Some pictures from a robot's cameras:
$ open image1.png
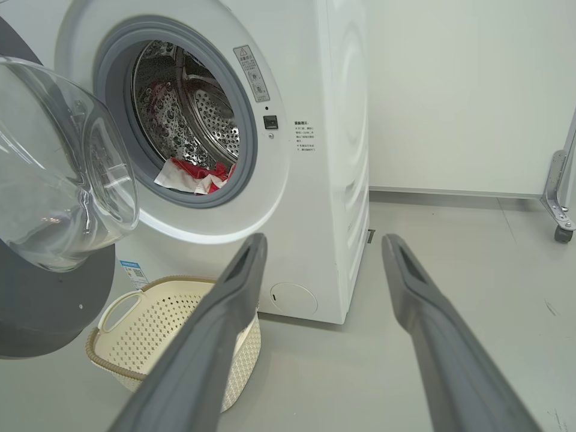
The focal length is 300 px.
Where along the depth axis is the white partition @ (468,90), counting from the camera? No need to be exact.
85 centimetres.
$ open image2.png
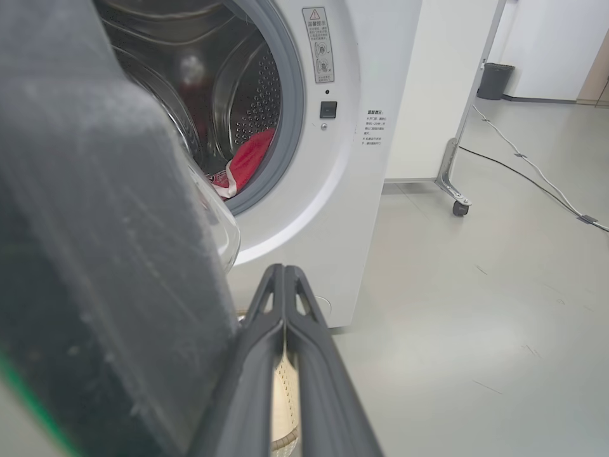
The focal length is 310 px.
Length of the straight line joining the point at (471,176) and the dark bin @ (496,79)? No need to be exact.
208 centimetres.
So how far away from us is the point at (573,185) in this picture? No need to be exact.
149 centimetres.
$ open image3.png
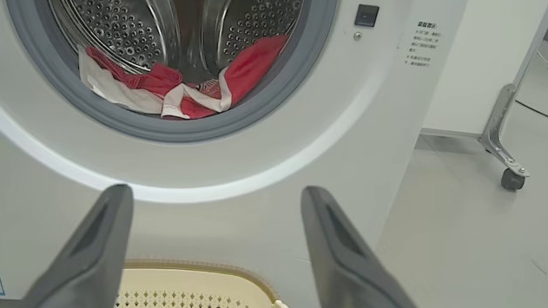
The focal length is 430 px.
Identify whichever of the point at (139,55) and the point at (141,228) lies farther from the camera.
The point at (139,55).
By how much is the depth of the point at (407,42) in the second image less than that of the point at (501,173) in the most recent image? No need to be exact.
91 centimetres.
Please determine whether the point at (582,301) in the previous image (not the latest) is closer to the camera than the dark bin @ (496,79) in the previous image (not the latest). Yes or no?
Yes.
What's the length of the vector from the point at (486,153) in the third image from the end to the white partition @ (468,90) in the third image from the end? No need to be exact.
21 centimetres.
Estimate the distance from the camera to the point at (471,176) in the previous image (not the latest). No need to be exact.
150 centimetres.
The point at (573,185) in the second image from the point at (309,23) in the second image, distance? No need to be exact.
171 centimetres.
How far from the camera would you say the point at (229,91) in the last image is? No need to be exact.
50 centimetres.
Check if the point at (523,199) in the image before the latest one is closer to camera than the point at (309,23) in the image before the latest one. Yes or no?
No.
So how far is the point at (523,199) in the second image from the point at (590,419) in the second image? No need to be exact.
99 centimetres.
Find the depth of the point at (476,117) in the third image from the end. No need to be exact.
88 centimetres.
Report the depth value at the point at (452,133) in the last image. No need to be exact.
128 centimetres.
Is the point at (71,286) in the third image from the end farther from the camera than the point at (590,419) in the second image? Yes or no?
No.
